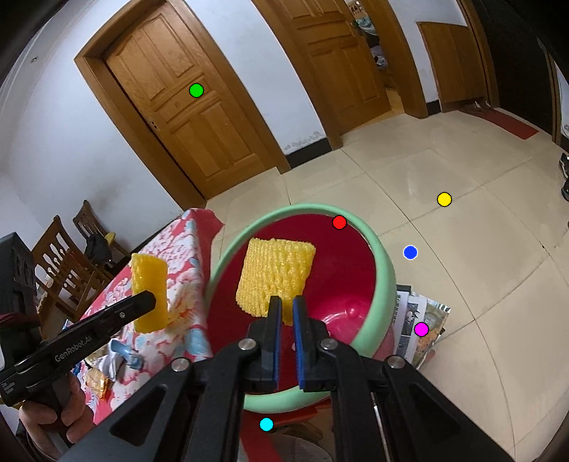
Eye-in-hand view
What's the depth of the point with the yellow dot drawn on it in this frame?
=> 0.792 metres
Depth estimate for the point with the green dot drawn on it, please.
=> 1.279 metres
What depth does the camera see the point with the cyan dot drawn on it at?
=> 0.182 metres
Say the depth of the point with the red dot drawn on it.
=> 0.249 metres
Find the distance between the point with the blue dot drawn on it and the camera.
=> 0.732 metres
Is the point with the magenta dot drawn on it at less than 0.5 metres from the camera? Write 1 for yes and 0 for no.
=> 1
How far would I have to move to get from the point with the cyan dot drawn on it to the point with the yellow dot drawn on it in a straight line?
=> 1.058 metres
